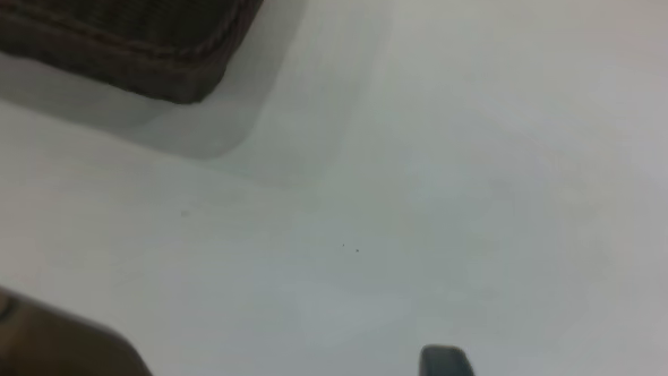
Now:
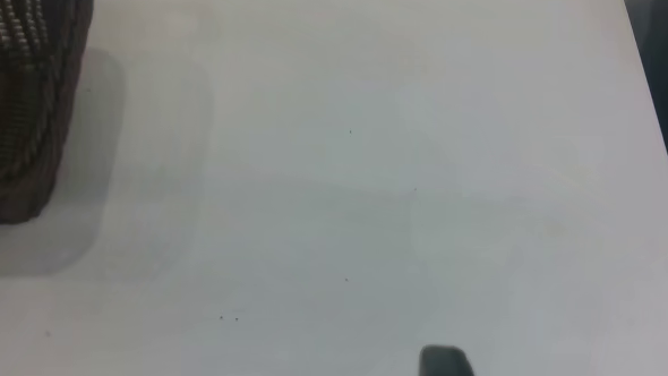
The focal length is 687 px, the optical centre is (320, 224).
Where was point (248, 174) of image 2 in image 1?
[406, 114]
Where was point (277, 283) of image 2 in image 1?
[407, 229]
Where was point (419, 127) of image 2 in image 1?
[598, 109]
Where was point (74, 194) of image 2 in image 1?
[237, 90]
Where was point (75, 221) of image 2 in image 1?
[232, 116]
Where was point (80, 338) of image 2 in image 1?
[212, 227]
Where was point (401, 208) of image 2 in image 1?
[554, 189]
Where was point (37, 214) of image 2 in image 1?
[200, 101]
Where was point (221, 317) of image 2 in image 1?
[344, 246]
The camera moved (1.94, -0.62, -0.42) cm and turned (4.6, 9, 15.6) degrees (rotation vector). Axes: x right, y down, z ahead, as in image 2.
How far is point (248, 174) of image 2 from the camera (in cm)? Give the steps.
In image 1: (406, 114)
Lens distortion: small
Corrected for the turn = (406, 114) rotated by (-4.6, -9, -15.6) degrees = (274, 166)
Disparity in x = 274 - 248 = 26 px
Pixels from centre = 274 - 320 = -46 px
Depth = (focal length * move right - pixels from centre * move ahead) / disparity = (687 * 1.94 - (-46) * (-0.42)) / 26 = (1332.78 - 19.32) / 26 = 1313.46 / 26 = 50.5 cm
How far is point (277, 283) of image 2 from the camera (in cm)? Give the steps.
In image 1: (407, 229)
Lens distortion: small
Corrected for the turn = (407, 229) rotated by (-4.6, -9, -15.6) degrees = (306, 275)
Disparity in x = 306 - 277 = 29 px
Pixels from centre = 306 - 320 = -14 px
Depth = (focal length * move right - pixels from centre * move ahead) / disparity = (687 * 1.94 - (-14) * (-0.42)) / 29 = (1332.78 - 5.88) / 29 = 1326.9 / 29 = 45.8 cm
